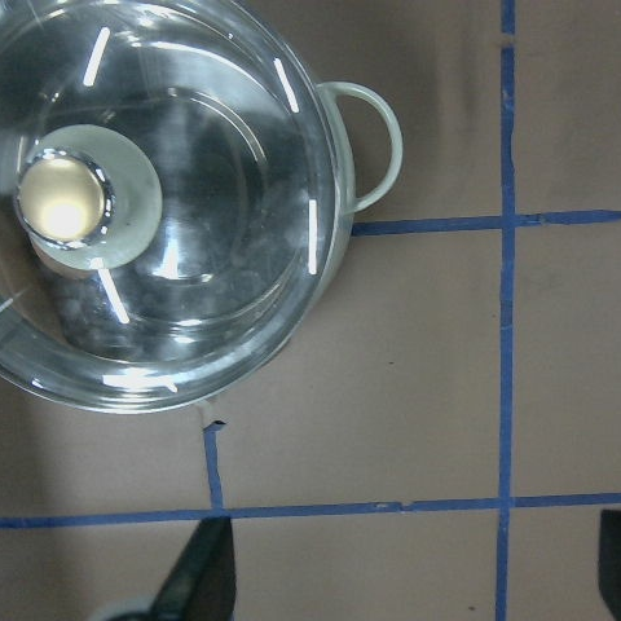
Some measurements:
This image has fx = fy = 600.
lateral and vertical fingertip move to the lid at <145, 206> - 4.6 inches to the left, 3.6 inches up
fingertips to the lid at <145, 206> along approach axis - 5.4 inches
